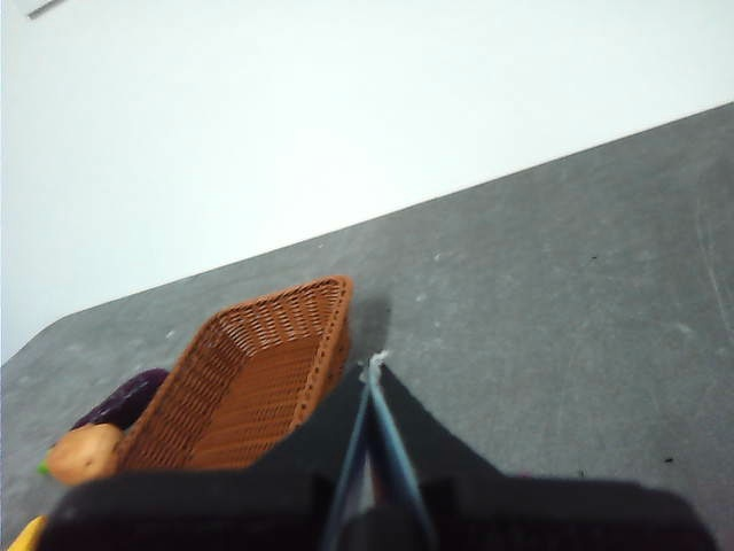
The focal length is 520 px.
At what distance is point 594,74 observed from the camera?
26.23 inches

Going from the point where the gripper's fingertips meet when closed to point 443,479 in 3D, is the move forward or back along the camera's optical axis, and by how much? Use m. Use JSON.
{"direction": "back", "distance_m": 0.068}

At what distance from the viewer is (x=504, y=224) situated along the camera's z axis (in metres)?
0.642

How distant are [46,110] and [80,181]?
0.119 m

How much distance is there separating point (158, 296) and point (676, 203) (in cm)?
80.2

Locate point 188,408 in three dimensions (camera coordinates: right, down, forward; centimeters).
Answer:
(-18.7, 13.4, 51.7)

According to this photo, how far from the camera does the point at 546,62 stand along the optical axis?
0.667 meters

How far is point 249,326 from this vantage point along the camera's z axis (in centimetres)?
60.0

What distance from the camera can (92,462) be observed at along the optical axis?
495 millimetres

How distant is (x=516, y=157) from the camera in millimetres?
741

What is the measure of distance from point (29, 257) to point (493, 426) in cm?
95.5

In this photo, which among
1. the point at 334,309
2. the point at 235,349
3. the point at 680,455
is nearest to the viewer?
the point at 680,455

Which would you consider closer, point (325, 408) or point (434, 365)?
point (325, 408)

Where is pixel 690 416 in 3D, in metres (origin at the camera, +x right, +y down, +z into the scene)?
(0.204, 0.093, 0.337)

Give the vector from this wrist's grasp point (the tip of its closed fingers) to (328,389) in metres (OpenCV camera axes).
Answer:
(-0.041, 0.075, 0.316)

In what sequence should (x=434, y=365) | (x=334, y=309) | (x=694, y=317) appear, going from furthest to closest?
(x=334, y=309) > (x=434, y=365) > (x=694, y=317)

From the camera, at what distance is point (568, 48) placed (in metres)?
0.654

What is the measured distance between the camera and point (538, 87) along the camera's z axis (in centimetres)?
68.5

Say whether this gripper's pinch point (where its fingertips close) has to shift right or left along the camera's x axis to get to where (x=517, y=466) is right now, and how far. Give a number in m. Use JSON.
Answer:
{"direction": "right", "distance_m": 0.097}

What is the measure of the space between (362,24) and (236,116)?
230 mm

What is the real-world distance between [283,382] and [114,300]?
630 millimetres

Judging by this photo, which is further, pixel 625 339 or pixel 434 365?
pixel 434 365

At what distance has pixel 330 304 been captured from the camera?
0.565 metres

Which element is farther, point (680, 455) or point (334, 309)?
point (334, 309)

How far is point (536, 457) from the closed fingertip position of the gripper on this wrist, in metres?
0.269

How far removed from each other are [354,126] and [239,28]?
201mm

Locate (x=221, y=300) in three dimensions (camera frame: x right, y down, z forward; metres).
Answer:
(-0.239, 0.041, 0.801)
